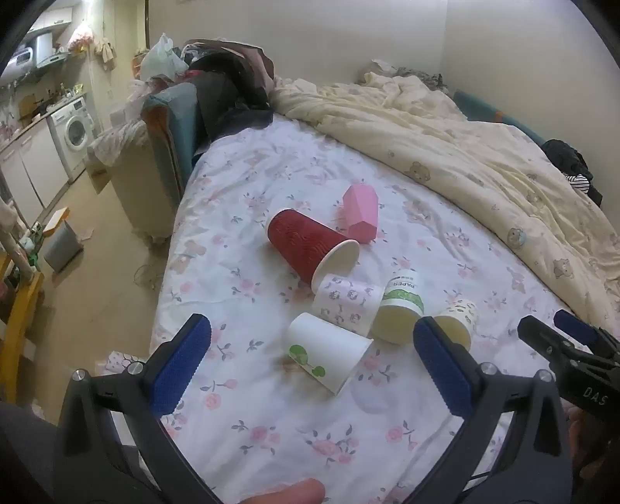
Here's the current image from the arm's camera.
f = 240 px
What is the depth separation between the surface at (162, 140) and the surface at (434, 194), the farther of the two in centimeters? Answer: I'd say 11.9 centimetres.
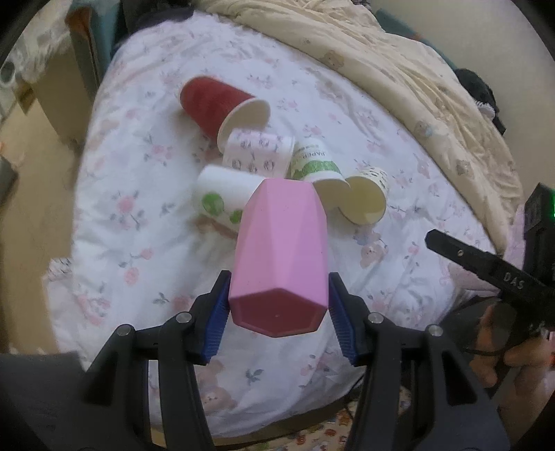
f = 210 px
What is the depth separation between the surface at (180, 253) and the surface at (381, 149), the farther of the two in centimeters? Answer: I'd say 16.7 centimetres.
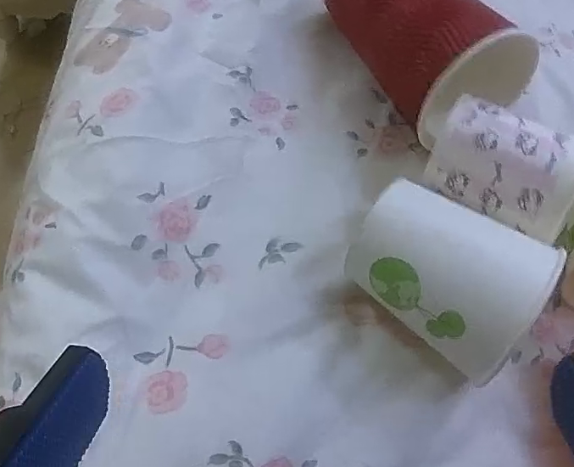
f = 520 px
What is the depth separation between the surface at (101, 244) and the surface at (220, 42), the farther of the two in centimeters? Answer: I'd say 6.5 centimetres.
